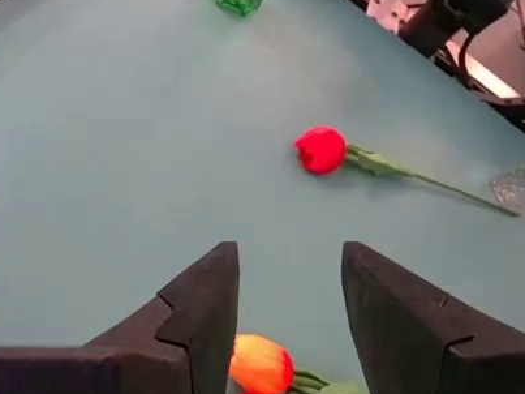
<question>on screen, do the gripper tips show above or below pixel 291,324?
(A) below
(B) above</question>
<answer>B</answer>
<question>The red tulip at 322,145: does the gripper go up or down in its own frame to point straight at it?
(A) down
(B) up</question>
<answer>A</answer>
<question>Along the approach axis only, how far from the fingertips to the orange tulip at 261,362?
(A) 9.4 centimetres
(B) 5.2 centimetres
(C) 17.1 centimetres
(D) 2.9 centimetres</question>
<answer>A</answer>
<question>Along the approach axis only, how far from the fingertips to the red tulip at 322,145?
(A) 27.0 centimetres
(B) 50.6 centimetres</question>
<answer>A</answer>
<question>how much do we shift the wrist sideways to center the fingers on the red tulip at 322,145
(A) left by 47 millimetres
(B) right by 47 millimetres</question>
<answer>B</answer>
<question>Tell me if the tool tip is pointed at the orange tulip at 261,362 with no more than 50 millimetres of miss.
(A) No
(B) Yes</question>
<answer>A</answer>
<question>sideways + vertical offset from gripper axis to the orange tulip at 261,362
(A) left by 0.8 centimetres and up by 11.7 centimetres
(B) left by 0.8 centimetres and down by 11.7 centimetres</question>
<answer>B</answer>
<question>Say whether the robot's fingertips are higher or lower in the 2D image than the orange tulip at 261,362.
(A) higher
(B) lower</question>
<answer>A</answer>
